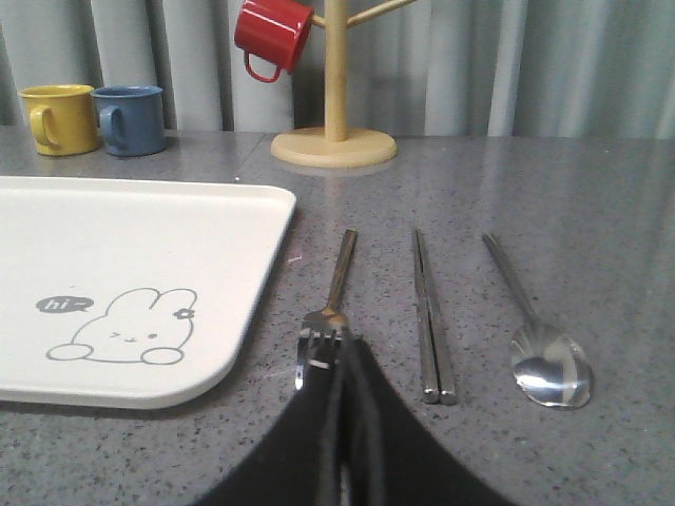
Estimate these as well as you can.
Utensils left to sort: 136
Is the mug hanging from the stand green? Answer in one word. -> No
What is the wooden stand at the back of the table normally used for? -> Hanging mugs
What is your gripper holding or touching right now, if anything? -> The gripper doesn't appear to be holding anything.
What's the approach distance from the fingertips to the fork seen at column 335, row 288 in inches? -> 7.4 in or so.
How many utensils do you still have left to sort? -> 136 utensils
